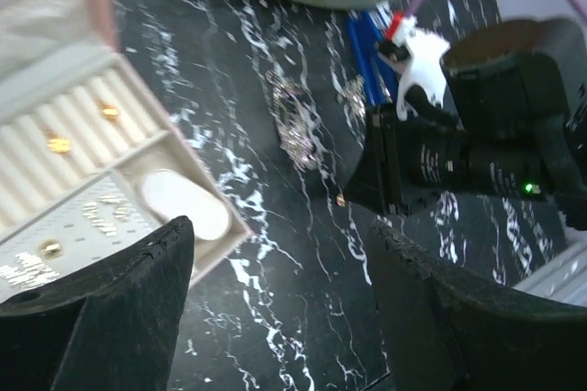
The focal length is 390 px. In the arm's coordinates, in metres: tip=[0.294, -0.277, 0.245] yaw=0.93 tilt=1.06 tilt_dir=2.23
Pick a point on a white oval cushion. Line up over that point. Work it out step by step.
White oval cushion: at (176, 197)
Going straight down, the gripper lands at: (171, 227)
Gap right in the picture ~ -0.013 m
Gap up in the picture ~ 0.022 m
Picture right, in the arm's axes = (cos(yaw), sin(yaw)) = (cos(0.93), sin(0.93)) = (0.598, 0.802)
Picture up, in the arm's axes = (-sin(yaw), cos(yaw)) = (-0.802, 0.598)
Move = gap right * picture right + gap up * picture up = -0.013 * (0.598, 0.802) + 0.022 * (-0.802, 0.598) = (-0.025, 0.003) m
Goal = tip + move = (0.294, -0.277) + (-0.025, 0.003) = (0.269, -0.274) m
Length of the move = sqrt((-0.025)**2 + 0.003**2) = 0.025 m
Already lined up (within 0.02 m)? 0.025 >= 0.02, so no
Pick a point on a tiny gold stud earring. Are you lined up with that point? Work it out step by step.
Tiny gold stud earring: at (110, 110)
Going straight down, the gripper lands at: (171, 227)
Gap right in the picture ~ -0.059 m
Gap up in the picture ~ 0.084 m
Picture right, in the arm's axes = (cos(yaw), sin(yaw)) = (cos(0.93), sin(0.93)) = (0.598, 0.802)
Picture up, in the arm's axes = (-sin(yaw), cos(yaw)) = (-0.802, 0.598)
Move = gap right * picture right + gap up * picture up = -0.059 * (0.598, 0.802) + 0.084 * (-0.802, 0.598) = (-0.103, 0.003) m
Goal = tip + move = (0.294, -0.277) + (-0.103, 0.003) = (0.191, -0.274) m
Length of the move = sqrt((-0.103)**2 + 0.003**2) = 0.103 m
Lined up (within 0.02 m)? 0.103 >= 0.02, so no
